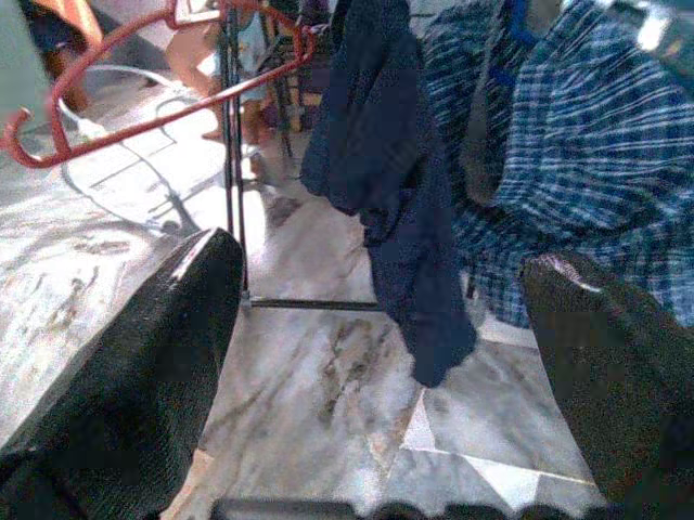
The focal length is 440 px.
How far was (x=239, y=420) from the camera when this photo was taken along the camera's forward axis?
2.817ft

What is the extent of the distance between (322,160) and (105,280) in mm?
963

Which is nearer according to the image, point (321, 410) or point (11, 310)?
point (321, 410)

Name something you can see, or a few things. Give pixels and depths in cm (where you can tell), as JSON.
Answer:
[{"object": "blue plaid garment", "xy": [586, 164]}, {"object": "dark navy garment", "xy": [390, 183], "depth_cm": 41.1}]

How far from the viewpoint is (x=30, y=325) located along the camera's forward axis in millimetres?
1036

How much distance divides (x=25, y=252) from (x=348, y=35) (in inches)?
50.47

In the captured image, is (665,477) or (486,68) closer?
(665,477)

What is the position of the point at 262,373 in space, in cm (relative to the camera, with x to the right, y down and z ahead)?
(-18.3, 24.6, 94.2)

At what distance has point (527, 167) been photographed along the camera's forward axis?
397 mm

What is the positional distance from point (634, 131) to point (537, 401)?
2.258 feet

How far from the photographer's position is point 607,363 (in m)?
0.072

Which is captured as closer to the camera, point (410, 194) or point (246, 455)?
point (410, 194)

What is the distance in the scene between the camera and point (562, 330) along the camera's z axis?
8.5 cm

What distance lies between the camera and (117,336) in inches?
2.51

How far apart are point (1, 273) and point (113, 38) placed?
1154 millimetres

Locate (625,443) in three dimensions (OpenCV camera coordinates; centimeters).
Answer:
(4.3, 2.9, 6.9)

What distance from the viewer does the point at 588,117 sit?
1.242ft

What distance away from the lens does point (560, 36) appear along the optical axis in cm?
38.0
